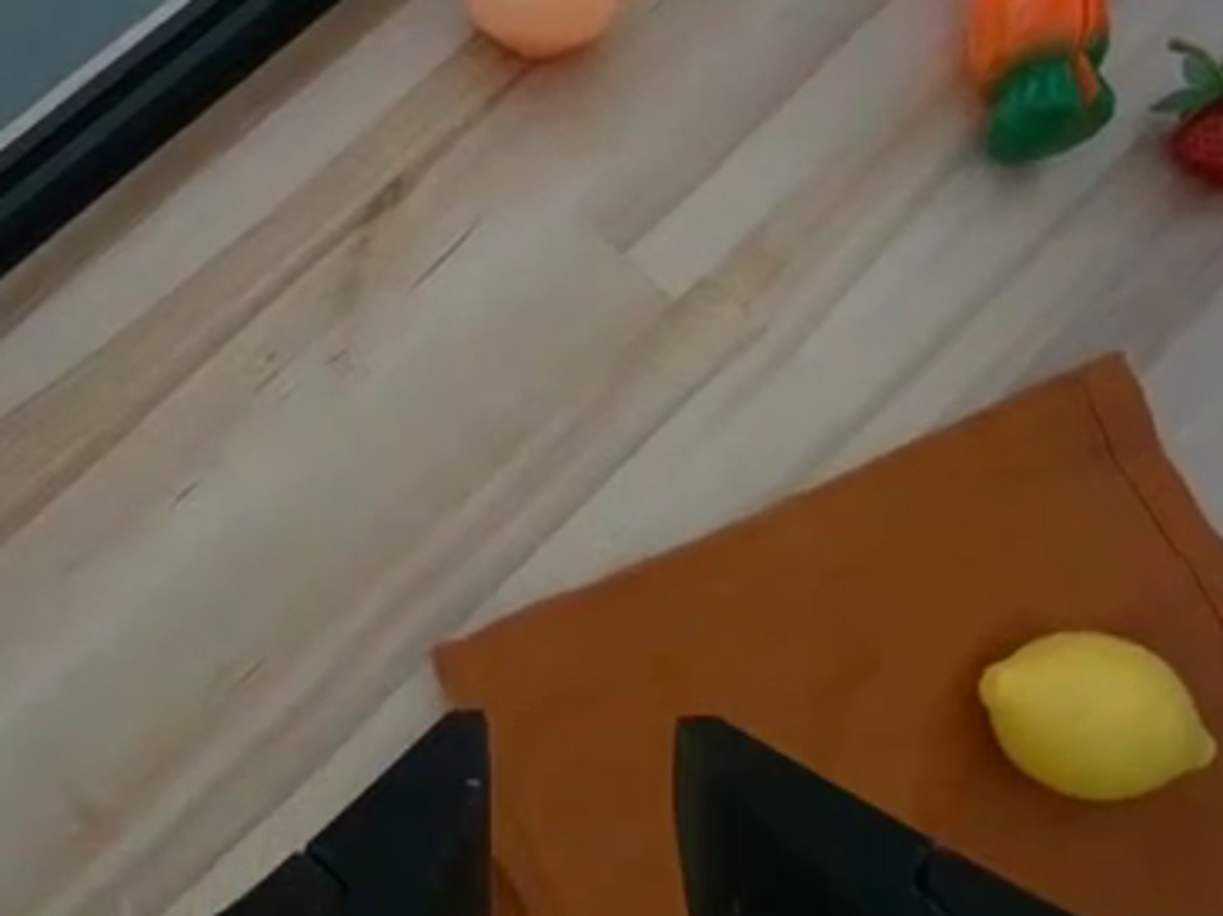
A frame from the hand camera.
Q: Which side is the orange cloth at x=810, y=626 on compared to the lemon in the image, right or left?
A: Left
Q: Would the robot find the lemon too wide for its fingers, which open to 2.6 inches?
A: No
